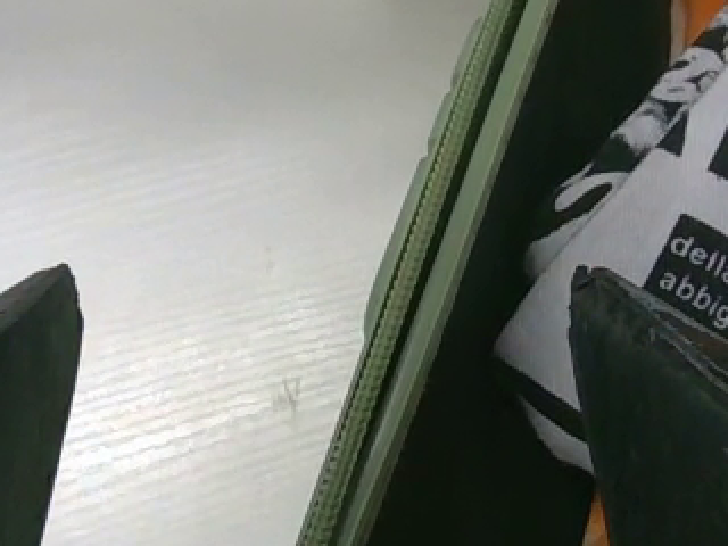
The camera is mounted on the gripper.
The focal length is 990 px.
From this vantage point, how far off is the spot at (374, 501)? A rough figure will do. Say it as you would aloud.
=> Sixteen centimetres
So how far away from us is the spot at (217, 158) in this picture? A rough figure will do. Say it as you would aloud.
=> Thirty centimetres
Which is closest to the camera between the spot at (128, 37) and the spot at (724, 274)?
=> The spot at (724, 274)
